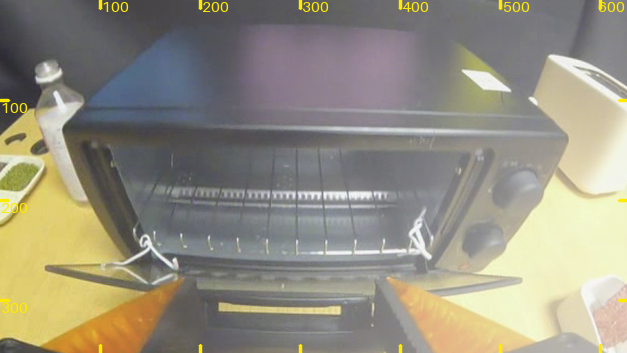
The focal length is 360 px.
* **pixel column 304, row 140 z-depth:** 7.3 in
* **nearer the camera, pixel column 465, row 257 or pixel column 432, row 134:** pixel column 432, row 134
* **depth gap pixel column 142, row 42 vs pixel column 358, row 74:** 13.0 in
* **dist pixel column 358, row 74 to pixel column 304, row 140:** 3.5 in
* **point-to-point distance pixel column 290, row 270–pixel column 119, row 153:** 6.7 in
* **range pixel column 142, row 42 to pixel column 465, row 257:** 25.5 in
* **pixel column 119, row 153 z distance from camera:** 8.5 in
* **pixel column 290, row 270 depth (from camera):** 11.4 in
